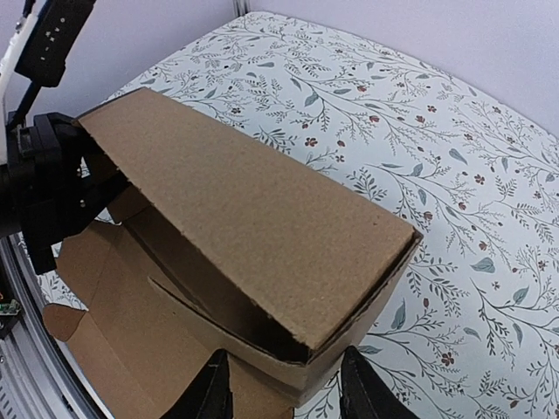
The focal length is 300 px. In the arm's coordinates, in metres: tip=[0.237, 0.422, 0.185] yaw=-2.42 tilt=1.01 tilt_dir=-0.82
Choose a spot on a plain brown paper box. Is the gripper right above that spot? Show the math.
Plain brown paper box: pixel (278, 265)
Spot straight below the gripper: (296, 372)
Offset right in the picture ≈ 0.001 m
Offset up in the picture ≈ 0.021 m
Picture right, in the arm's axes = (cos(yaw), sin(yaw)) = (cos(-2.42), sin(-2.42)) = (-0.751, -0.661)
Picture up, in the arm's axes = (-sin(yaw), cos(yaw)) = (0.661, -0.751)
Move = offset right × picture right + offset up × picture up = 0.001 × (-0.751, -0.661) + 0.021 × (0.661, -0.751) = (0.013, -0.016) m
Goal = tip + move = (0.237, 0.422) + (0.013, -0.016) = (0.250, 0.406) m
Distance to move = √(0.013² + (-0.016)²) = 0.021 m
Lined up (within 0.02 m)? 0.021 ≥ 0.02, so no
